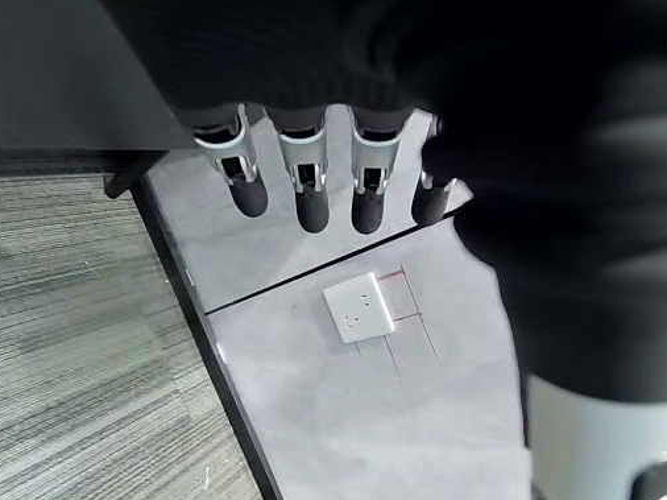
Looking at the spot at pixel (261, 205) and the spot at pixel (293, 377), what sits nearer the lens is the spot at pixel (261, 205).
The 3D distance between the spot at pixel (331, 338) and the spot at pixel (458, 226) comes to 51.2 centimetres.
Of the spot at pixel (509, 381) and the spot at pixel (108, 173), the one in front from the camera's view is the spot at pixel (509, 381).
